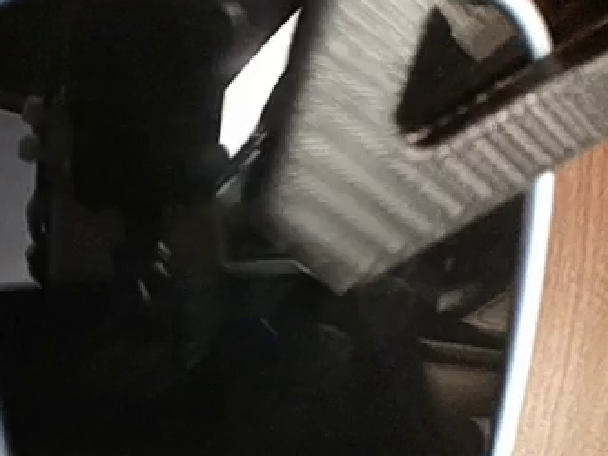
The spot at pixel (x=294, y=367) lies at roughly 7.3 cm from the camera.
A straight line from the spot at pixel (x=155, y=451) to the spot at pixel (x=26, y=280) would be 2.8 cm long.
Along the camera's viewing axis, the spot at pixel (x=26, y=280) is 6.3 cm out.
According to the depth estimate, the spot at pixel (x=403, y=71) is 5.9 cm from the camera.
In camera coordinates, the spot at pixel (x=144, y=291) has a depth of 6.6 cm.
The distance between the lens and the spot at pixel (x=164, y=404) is 7.1 cm.
